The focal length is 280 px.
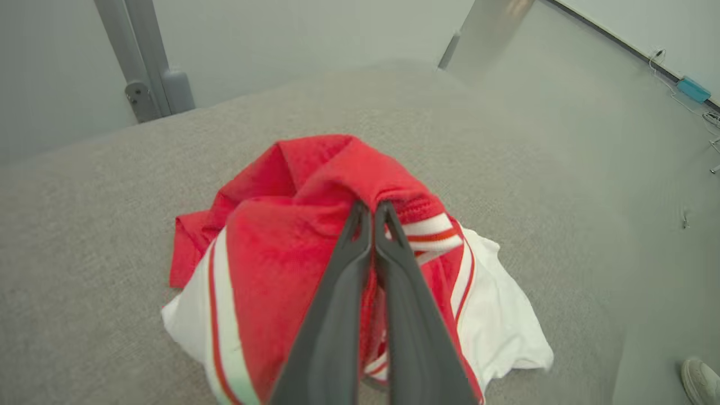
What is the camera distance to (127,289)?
0.17 metres

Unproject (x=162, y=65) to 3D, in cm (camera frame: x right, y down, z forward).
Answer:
(-35.1, -23.0, 47.6)

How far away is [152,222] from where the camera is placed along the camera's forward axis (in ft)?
0.65

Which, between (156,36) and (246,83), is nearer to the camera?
(156,36)

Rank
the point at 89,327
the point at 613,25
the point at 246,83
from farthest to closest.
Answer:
the point at 613,25
the point at 246,83
the point at 89,327

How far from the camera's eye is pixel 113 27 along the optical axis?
0.39 m

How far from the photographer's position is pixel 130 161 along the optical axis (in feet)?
0.76

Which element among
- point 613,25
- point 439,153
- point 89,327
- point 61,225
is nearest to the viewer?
point 89,327

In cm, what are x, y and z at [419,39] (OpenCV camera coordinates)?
(20.4, -52.6, 92.1)

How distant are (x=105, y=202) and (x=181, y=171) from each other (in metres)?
0.06

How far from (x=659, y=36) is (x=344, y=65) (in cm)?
343.8

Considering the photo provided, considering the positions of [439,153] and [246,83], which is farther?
[246,83]

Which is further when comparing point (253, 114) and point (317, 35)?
point (317, 35)

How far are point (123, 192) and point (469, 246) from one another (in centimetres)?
28.4

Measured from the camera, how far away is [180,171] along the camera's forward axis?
0.763 ft

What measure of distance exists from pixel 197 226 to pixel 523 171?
1.305 feet

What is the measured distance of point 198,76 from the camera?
1.752 ft

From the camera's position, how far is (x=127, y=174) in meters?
0.22

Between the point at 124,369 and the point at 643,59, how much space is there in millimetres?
4111

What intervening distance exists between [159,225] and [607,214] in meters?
0.55

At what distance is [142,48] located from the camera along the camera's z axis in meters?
0.43

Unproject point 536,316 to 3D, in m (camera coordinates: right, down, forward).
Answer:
(0.163, 0.113, 0.248)

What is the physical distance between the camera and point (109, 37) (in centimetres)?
39.0
